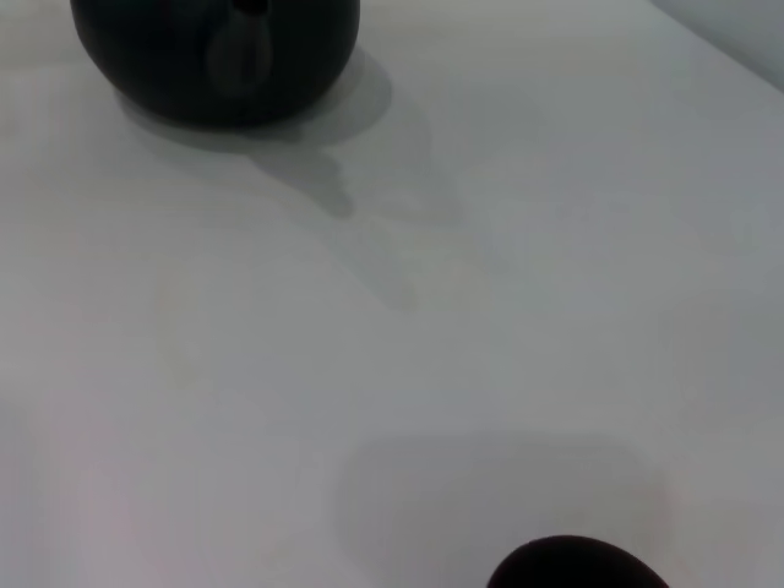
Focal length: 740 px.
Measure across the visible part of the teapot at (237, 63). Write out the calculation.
Physical size ≈ 11.2 cm
Edge pixels: (96, 63), (346, 63)
Apparent size = 346 - 96 = 250 px
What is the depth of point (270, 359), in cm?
26.0
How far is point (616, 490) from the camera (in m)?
0.233
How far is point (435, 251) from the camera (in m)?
0.307
